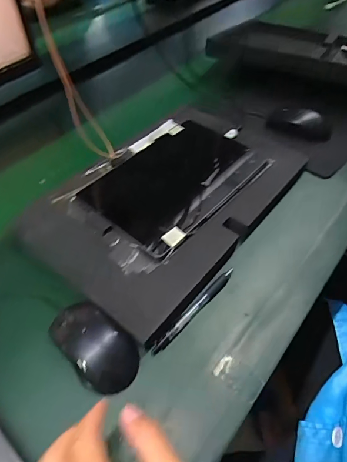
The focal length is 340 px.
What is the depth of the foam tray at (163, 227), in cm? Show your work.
Opposite edges: (229, 122), (82, 295)
True span ≈ 34.1 cm
Apparent span = √((229 - 82)² + (295 - 122)²) = 227 px
Distance from the camera = focal length × true span / apparent span = 340 × 34.1 / 227 = 51.1 cm
